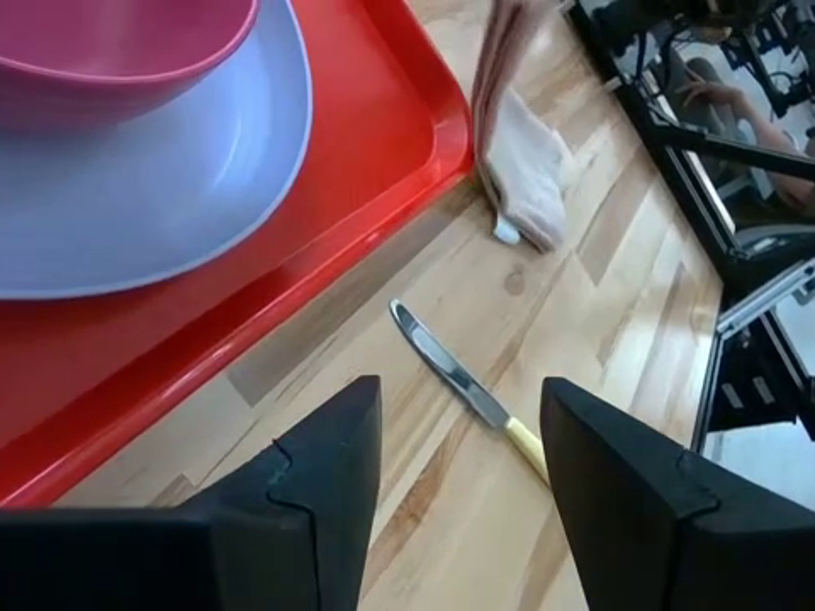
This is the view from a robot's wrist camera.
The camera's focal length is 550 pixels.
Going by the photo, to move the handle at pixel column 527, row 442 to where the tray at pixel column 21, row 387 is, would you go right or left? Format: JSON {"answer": "left"}
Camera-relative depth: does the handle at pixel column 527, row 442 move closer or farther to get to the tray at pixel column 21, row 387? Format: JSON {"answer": "closer"}
